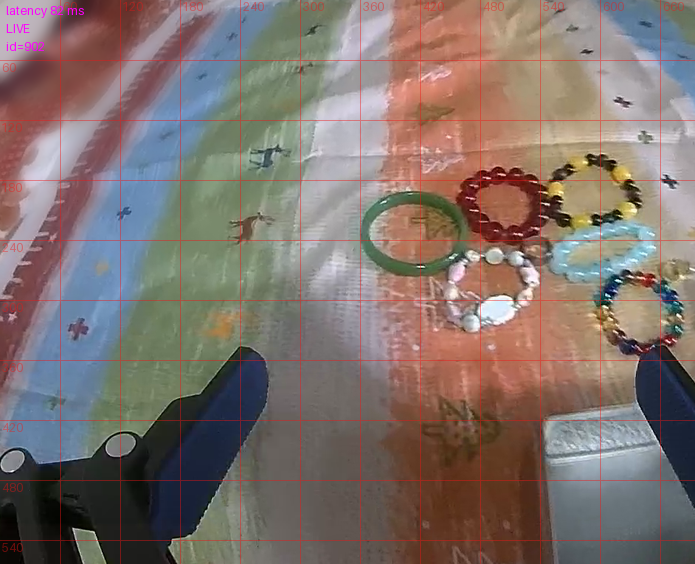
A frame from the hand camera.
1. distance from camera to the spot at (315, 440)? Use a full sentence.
The camera sees the spot at (315, 440) at a depth of 8.9in.
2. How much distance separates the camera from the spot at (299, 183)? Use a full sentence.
The image puts the spot at (299, 183) at a depth of 13.7in.
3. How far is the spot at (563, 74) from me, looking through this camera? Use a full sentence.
The camera sees the spot at (563, 74) at a depth of 15.3in.
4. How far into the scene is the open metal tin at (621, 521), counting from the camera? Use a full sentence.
Judging by eye, the open metal tin at (621, 521) is 6.7in from the camera.
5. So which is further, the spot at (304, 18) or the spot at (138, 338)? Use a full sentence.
Between the spot at (304, 18) and the spot at (138, 338), the more distant from the lens is the spot at (304, 18).
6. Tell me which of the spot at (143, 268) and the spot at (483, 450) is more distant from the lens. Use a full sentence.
Of the spot at (143, 268) and the spot at (483, 450), the camera is farther from the spot at (143, 268).
